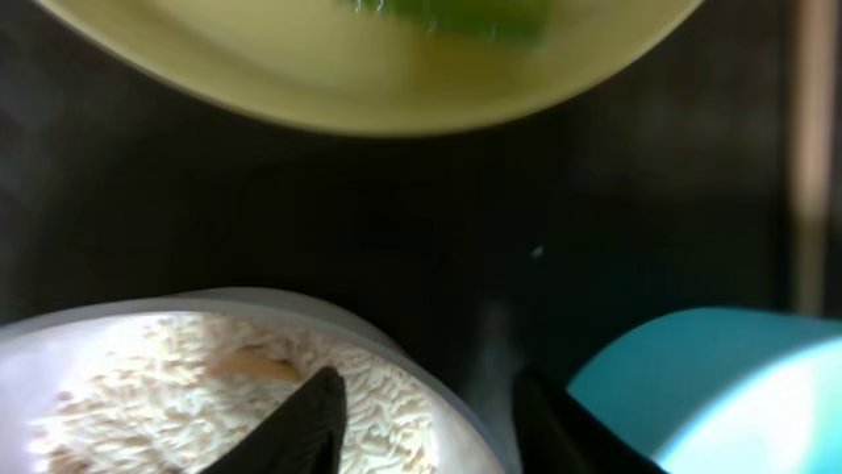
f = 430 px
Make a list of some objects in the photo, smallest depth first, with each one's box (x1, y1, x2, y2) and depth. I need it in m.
1. light blue cup: [568, 308, 842, 474]; 0.086 m
2. yellow bowl: [38, 0, 701, 136]; 0.094 m
3. brown wooden stick: [789, 0, 839, 315]; 0.116 m

